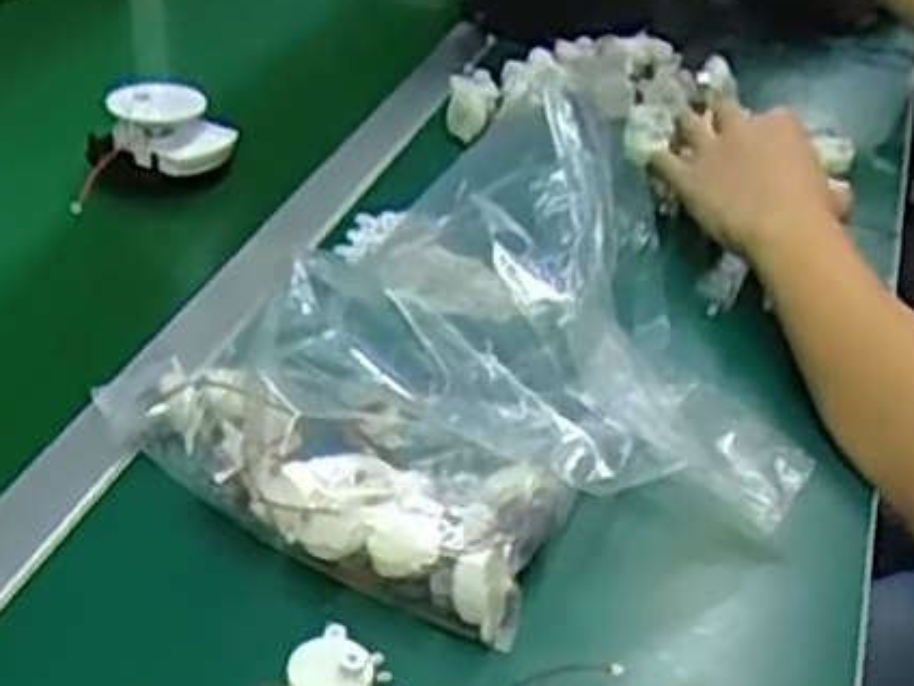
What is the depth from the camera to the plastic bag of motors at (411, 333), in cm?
63.4
